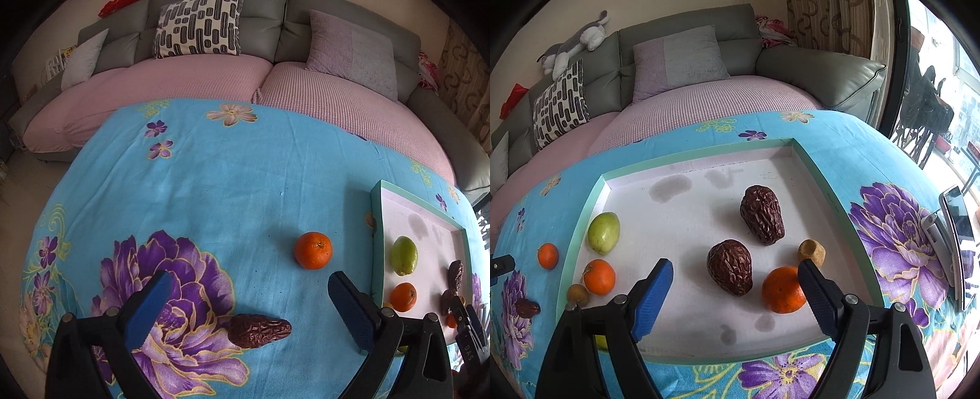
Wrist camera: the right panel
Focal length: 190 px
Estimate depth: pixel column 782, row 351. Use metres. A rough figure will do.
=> ~0.10 m
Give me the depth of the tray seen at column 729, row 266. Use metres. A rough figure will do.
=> ~0.13 m
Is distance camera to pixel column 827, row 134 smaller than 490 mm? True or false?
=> True
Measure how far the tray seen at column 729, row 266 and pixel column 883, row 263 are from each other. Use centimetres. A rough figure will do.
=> ~16 cm
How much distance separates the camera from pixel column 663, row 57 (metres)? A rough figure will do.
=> ~0.54 m
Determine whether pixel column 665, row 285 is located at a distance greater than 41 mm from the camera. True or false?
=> True
